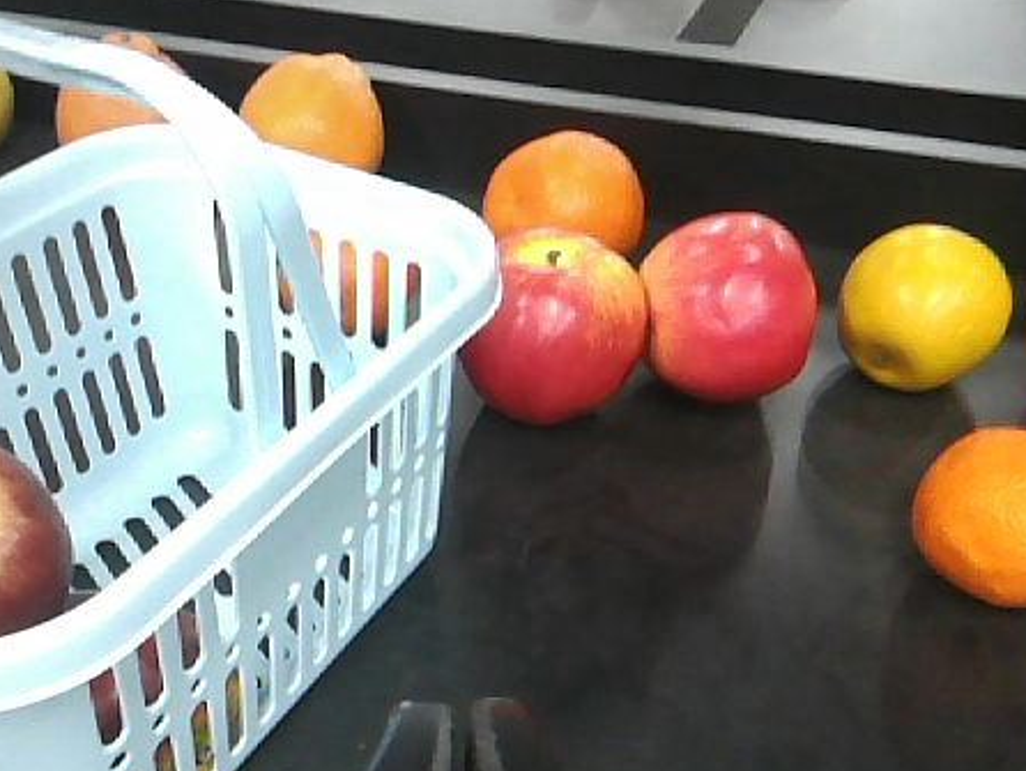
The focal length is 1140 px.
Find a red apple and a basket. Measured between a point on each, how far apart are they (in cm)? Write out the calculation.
Red apple: at (730, 281), depth ≈ 51.9 cm
Basket: at (118, 311), depth ≈ 48.2 cm
Difference in the image plane ≈ 26.9 cm
Depth difference = 51.9 - 48.2 = 3.7 cm
Total distance = √(difference in the image plane² + depth difference²) = √(26.9² + 3.7²) = 27.2 cm
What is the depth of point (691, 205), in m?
0.719
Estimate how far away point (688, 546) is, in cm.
51.4
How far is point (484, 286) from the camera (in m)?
0.384
